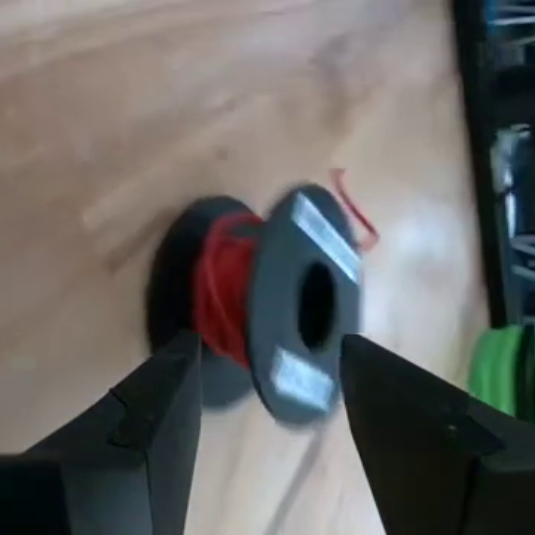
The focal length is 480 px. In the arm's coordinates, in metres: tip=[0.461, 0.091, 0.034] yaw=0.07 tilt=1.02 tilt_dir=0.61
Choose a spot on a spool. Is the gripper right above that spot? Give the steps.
Spool: at (300, 292)
Going straight down, the gripper lands at: (264, 351)
Offset right in the image ~ 0.018 m
Offset up in the image ~ 0.015 m
Image right, in the arm's axes = (cos(yaw), sin(yaw)) = (cos(0.07), sin(0.07)) = (0.998, 0.070)
Image up, in the arm's axes = (-sin(yaw), cos(yaw)) = (-0.070, 0.998)
Move = offset right * image right + offset up * image up = 0.018 * (0.998, 0.070) + 0.015 * (-0.070, 0.998) = (0.017, 0.016) m
Target = tip + move = (0.461, 0.091) + (0.017, 0.016) = (0.478, 0.107) m
Distance to move = sqrt(0.017**2 + 0.016**2) = 0.023 m
Lined up (within 0.02 m)? 0.023 >= 0.02, so no
